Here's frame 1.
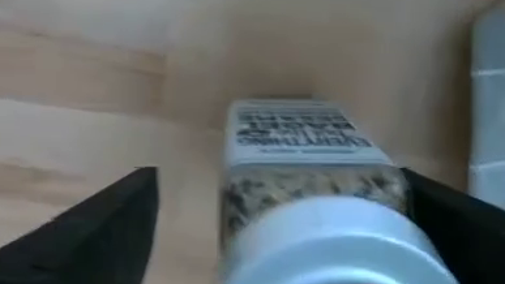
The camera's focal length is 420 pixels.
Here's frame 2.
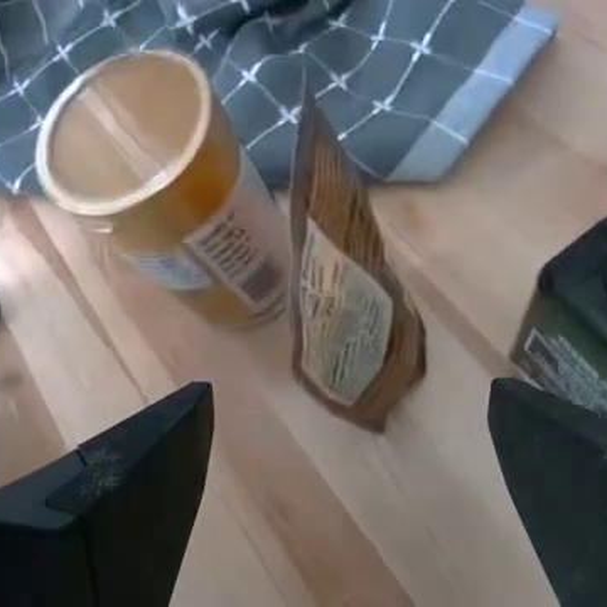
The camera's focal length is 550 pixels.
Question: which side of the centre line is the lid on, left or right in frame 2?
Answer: left

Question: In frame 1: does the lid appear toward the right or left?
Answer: right

